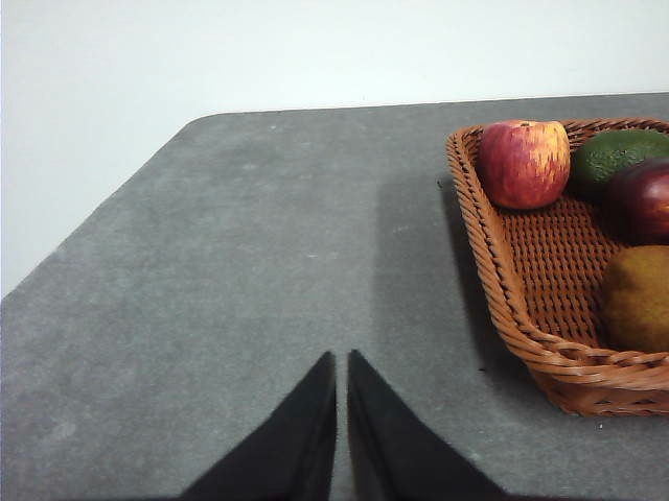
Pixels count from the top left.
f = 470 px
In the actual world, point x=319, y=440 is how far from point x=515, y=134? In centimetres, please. around 32.5 centimetres
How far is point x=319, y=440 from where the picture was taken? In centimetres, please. around 9.1 centimetres
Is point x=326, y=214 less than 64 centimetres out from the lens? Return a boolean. true
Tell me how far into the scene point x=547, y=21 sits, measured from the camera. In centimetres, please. around 63.0 centimetres
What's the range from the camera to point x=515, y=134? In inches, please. around 14.1 inches
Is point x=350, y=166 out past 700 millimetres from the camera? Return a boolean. false
